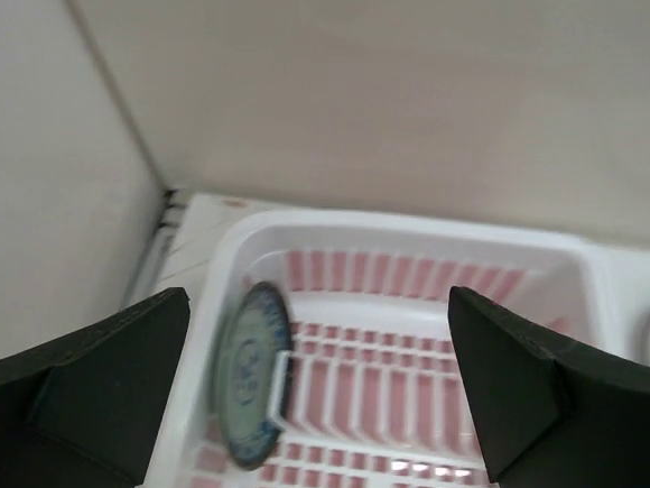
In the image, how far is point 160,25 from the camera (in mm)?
383

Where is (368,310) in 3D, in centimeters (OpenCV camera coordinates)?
(4.6, 7.1, 46.8)

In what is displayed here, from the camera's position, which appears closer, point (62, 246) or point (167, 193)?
point (62, 246)

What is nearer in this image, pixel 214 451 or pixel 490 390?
pixel 490 390

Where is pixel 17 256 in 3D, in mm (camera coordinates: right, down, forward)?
(-260, 10, 371)

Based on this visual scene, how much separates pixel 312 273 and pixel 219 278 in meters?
0.11

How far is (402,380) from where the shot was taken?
1.416 ft

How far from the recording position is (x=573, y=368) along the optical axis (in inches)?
2.96

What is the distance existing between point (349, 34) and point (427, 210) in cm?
24.5

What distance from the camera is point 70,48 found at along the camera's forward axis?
394 mm

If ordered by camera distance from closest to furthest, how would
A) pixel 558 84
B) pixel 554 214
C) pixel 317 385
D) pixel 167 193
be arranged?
pixel 558 84
pixel 317 385
pixel 554 214
pixel 167 193

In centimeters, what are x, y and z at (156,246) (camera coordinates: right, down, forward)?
(-21.3, 0.3, 55.7)

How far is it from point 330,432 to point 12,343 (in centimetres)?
28.9

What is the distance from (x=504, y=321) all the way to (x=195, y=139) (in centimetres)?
46.2

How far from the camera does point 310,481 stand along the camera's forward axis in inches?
15.24

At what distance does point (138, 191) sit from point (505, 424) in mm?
539

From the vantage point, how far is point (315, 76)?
0.40 metres

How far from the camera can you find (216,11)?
14.27 inches

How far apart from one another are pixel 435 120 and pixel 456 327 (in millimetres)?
320

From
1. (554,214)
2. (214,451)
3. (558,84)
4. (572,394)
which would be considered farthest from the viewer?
(554,214)

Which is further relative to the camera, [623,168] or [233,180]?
[233,180]

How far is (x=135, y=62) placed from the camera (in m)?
0.42

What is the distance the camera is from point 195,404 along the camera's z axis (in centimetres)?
29.8
